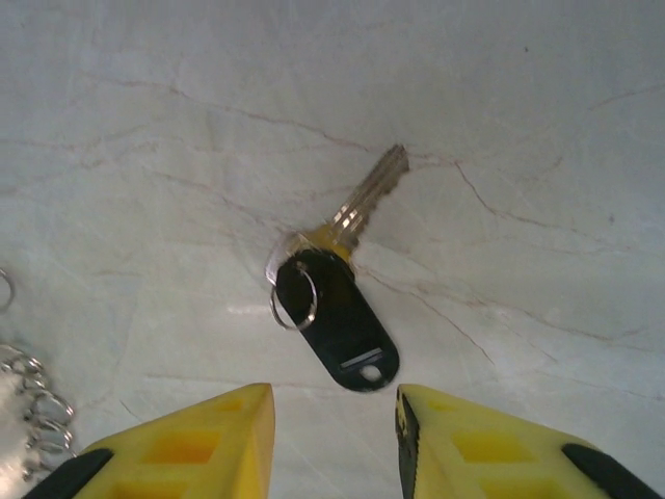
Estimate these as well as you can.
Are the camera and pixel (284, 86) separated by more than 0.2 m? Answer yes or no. no
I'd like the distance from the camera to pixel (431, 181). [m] 0.104 m
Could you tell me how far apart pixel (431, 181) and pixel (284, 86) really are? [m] 0.045 m
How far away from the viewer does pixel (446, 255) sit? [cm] 10.9 cm
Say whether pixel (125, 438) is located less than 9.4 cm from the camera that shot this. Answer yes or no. yes
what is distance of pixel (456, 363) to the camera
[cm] 11.8 cm
